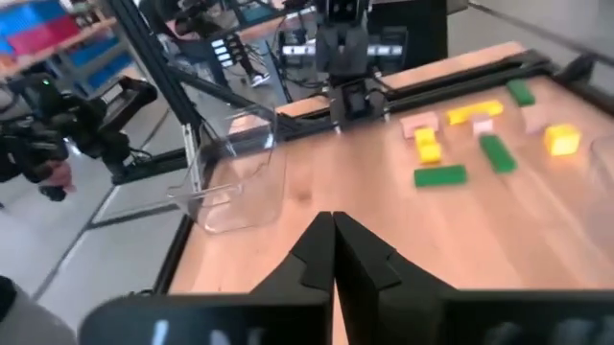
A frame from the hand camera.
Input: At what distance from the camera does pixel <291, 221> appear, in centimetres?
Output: 50.3 centimetres
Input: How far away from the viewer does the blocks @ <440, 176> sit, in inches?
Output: 18.4 inches
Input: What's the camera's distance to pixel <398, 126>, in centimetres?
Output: 61.7 centimetres
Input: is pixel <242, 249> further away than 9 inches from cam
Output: Yes
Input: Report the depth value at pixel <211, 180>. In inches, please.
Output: 26.2 inches
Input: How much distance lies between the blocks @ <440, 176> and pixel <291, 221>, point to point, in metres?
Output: 0.243 metres
